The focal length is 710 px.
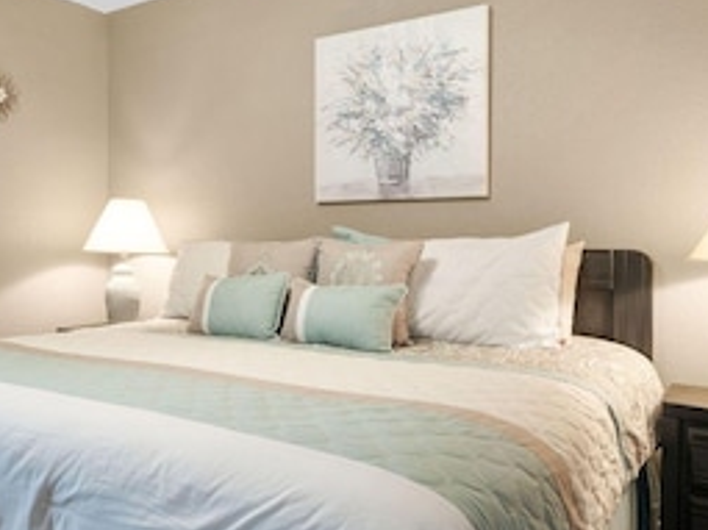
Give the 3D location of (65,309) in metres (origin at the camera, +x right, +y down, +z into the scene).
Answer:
(-1.76, 0.27, 3.98)

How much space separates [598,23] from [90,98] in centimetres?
273

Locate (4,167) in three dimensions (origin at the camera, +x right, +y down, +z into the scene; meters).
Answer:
(-1.93, -0.54, 3.52)

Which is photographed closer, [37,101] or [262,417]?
[262,417]

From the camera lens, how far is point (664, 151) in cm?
296

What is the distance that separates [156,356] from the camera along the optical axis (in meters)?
2.19

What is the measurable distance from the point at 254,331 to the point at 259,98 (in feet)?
5.07

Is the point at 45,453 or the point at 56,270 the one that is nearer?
the point at 45,453

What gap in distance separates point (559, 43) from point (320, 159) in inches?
44.1

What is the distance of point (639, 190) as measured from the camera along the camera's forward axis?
300cm

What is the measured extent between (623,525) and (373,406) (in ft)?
3.52

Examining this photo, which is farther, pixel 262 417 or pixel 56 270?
pixel 56 270

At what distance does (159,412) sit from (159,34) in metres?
3.12

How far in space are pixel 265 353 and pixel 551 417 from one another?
908 millimetres

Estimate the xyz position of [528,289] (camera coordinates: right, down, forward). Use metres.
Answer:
(0.54, 0.08, 2.69)

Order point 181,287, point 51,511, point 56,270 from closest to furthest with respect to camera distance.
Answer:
1. point 51,511
2. point 181,287
3. point 56,270

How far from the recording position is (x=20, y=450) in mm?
1396

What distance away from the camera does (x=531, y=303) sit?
2.67 metres

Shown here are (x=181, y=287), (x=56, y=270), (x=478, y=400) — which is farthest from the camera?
(x=56, y=270)

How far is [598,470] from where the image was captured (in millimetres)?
1875

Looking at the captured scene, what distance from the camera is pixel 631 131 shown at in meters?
3.01

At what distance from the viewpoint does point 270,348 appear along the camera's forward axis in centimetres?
249

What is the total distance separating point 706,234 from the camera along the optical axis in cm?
266
